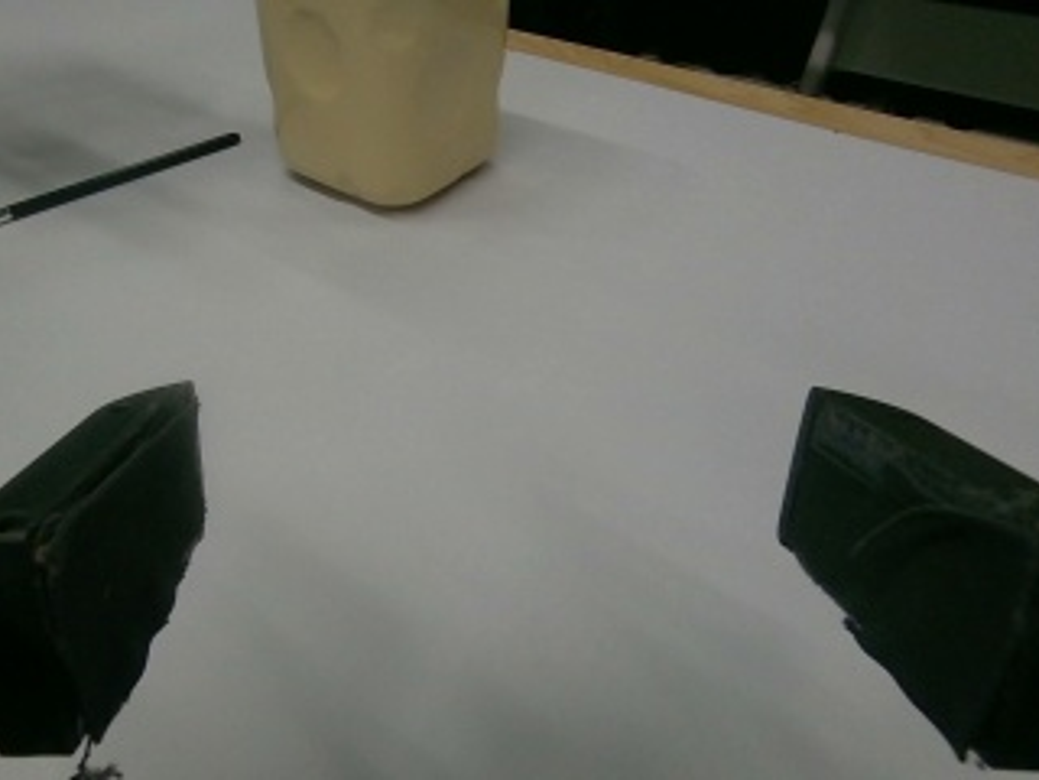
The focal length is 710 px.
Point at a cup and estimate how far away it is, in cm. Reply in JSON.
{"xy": [384, 86], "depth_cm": 25.9}
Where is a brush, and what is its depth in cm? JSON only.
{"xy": [82, 193], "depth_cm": 31.9}
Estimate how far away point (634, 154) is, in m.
0.35
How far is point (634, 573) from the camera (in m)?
0.18
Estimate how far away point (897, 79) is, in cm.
143.4
